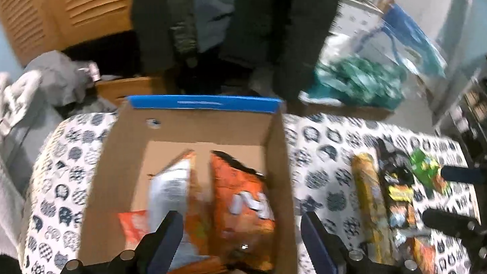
The orange bag near column 244, row 223 has a depth from the camera of 22 centimetres.
The orange bag near column 244, row 223 has a width of 7 centimetres.
